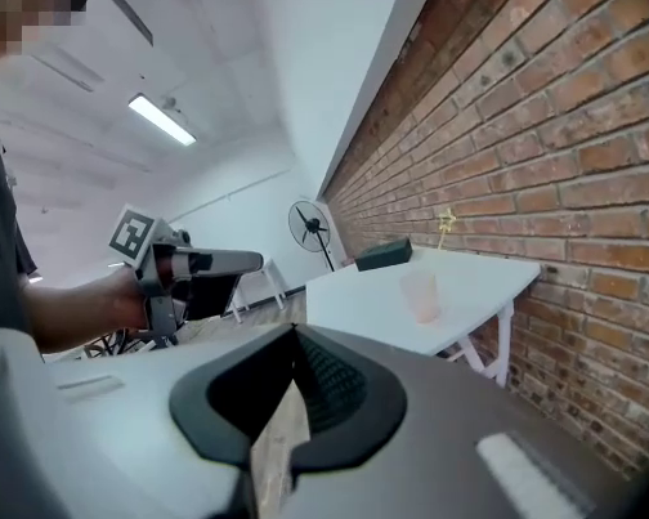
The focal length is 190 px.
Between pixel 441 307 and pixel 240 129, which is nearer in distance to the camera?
pixel 441 307

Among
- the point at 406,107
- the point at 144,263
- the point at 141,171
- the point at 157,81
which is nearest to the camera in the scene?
the point at 144,263

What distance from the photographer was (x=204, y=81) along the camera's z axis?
1443 millimetres

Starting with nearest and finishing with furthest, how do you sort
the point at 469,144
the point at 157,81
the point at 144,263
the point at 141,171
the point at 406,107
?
the point at 144,263
the point at 469,144
the point at 406,107
the point at 157,81
the point at 141,171

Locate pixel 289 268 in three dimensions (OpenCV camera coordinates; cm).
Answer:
(-61.6, 16.5, 338.7)

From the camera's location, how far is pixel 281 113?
2.388 metres

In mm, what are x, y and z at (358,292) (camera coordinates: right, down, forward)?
(126, 123, 722)

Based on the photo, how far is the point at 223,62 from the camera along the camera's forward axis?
1.297 metres

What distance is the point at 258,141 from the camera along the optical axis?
116.09 inches

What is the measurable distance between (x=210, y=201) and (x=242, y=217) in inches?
27.72

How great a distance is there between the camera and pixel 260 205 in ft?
10.330

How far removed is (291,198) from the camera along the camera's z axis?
3.177 meters

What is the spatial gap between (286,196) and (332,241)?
1120mm

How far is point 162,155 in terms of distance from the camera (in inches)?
104.95

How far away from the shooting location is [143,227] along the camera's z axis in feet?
0.542

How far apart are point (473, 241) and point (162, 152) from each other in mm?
4523

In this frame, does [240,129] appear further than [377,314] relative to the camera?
Yes

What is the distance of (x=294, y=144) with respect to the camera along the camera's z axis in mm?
2616

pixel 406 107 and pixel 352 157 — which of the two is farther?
pixel 352 157

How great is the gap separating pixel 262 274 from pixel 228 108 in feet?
9.163

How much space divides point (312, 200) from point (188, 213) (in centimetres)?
235.6

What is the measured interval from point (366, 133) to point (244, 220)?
2792mm

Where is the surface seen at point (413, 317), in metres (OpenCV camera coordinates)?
(0.210, 0.138, 0.445)
